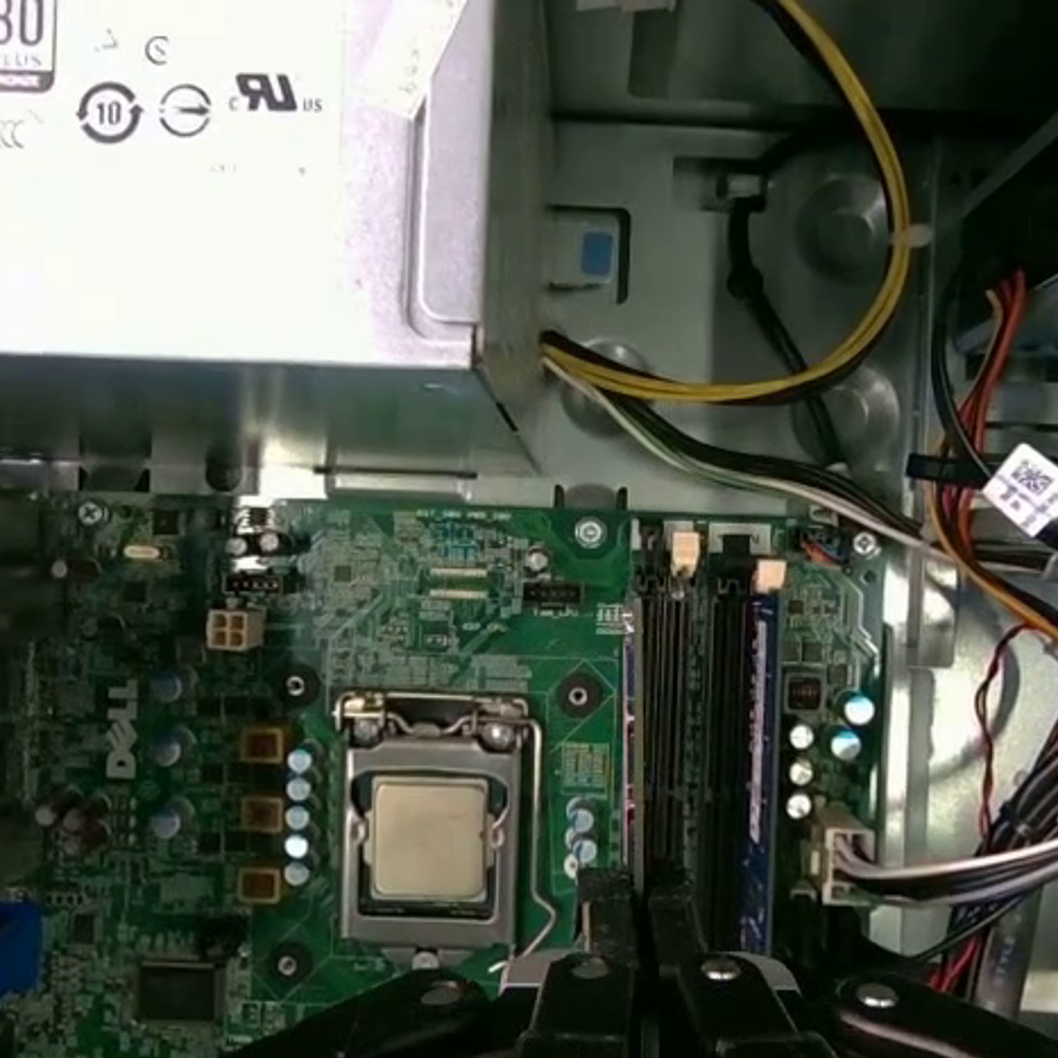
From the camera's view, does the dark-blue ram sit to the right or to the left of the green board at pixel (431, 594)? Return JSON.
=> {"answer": "right"}
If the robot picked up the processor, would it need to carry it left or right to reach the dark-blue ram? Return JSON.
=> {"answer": "right"}
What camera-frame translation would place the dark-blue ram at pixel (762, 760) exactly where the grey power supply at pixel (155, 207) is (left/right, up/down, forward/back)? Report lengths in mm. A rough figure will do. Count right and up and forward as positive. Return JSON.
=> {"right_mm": -91, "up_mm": 89, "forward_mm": -127}
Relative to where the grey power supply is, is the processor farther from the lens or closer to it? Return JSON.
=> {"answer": "farther"}
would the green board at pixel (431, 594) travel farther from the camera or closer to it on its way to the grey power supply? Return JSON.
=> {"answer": "closer"}
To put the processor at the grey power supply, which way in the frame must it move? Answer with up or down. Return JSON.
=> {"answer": "up"}
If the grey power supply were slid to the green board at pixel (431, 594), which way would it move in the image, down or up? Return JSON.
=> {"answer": "down"}
